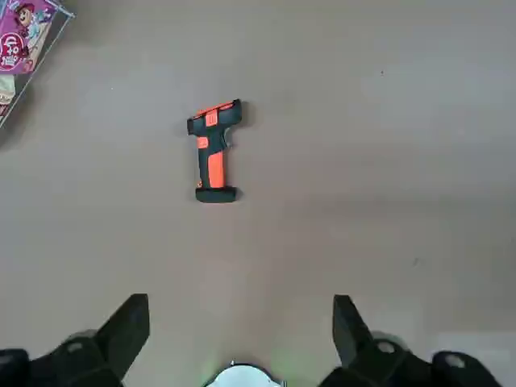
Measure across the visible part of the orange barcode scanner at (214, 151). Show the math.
Real span ~ 18.2 cm
Endpoints: (214, 106), (214, 202)
Span in the image = 202 - 106 = 96 px
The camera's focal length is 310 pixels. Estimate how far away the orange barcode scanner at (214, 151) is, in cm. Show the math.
Depth = focal length * real span / span in the image = 310 * 18.2 / 96 = 58.8 cm
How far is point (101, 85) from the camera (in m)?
0.590
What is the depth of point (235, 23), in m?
0.559
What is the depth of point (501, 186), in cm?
61.7
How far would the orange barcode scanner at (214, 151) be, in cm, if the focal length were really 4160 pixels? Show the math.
Depth = focal length * real span / span in the image = 4160 * 18.2 / 96 = 788.7 cm
